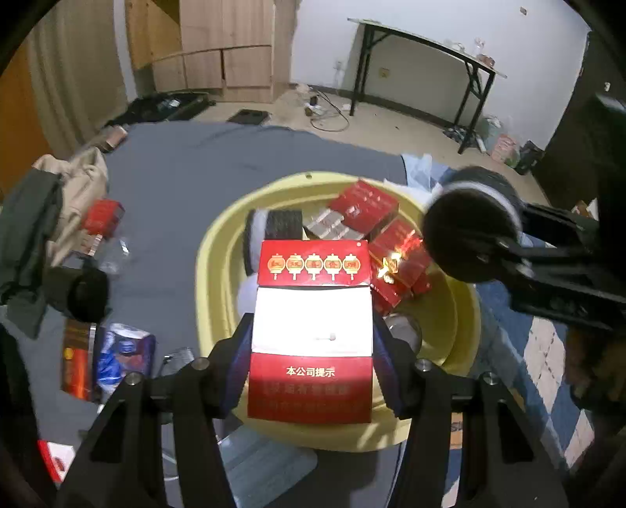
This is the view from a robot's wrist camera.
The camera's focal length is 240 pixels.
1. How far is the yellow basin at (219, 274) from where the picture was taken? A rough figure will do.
21 cm
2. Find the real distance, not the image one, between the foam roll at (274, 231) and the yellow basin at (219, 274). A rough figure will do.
7 cm
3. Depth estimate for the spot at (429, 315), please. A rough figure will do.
22 cm
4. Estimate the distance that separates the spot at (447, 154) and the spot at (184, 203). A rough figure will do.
166 cm
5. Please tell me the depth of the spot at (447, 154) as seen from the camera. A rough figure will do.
135 cm
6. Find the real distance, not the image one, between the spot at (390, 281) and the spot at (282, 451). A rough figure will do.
17 cm
